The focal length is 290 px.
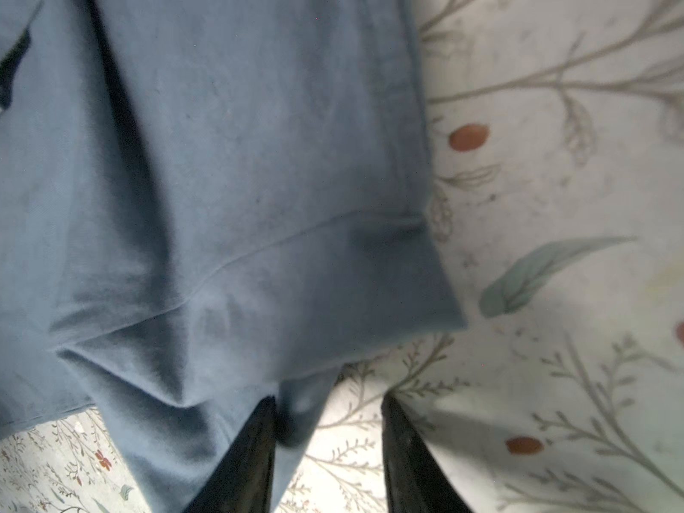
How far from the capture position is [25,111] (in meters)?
0.118

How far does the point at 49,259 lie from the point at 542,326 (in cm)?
22.0

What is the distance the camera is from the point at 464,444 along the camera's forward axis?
0.089 metres

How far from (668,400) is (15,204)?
0.264 metres

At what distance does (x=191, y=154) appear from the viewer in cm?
8.3

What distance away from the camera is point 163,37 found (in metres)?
0.078

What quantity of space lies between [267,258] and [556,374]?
0.261 feet

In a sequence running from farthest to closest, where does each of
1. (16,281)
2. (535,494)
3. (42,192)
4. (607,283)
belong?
(16,281)
(42,192)
(535,494)
(607,283)

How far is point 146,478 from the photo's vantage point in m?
0.128

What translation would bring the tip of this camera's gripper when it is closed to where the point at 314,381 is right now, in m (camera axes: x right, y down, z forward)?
(-0.004, -0.010, 0.000)

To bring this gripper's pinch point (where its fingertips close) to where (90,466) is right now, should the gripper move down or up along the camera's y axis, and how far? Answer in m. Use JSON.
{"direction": "down", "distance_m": 0.110}

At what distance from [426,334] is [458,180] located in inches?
1.56

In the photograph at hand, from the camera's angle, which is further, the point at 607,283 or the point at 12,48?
the point at 12,48

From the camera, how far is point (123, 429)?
0.364 feet

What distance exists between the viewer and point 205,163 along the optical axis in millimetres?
82

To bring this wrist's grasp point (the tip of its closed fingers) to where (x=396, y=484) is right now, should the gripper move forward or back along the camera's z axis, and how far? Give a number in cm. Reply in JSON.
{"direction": "back", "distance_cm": 1.7}

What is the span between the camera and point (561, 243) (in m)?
0.065

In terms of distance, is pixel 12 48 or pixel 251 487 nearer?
pixel 251 487

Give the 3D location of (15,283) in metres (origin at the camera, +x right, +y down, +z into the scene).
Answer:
(-0.211, 0.016, 0.176)

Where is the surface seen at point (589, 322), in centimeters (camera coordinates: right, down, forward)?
(5.5, 1.4, 6.8)

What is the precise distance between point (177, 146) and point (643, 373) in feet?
0.426

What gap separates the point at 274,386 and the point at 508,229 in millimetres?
83

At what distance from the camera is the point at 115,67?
0.087 m

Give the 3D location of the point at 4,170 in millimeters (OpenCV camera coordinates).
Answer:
(-176, -42, 141)

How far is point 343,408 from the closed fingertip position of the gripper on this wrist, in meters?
0.011

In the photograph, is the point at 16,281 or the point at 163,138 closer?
the point at 163,138

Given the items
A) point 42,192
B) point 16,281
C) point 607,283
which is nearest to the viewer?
point 607,283
